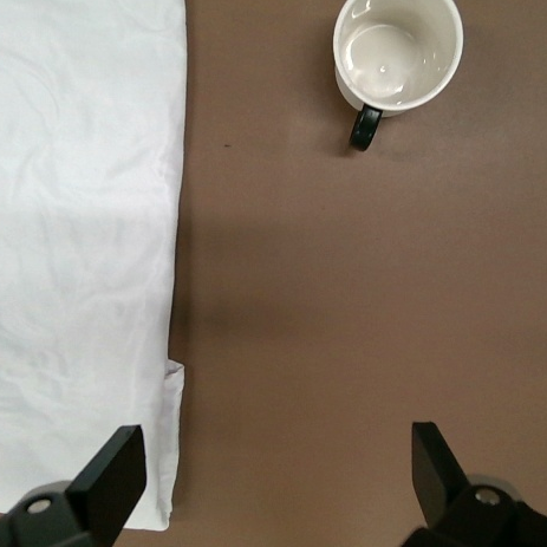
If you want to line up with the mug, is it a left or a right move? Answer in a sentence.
To bring the tool in line with the mug, nudge it right.
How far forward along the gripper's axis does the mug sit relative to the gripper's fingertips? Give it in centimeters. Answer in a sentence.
To be level with the mug, the gripper must still advance 26.9 cm.
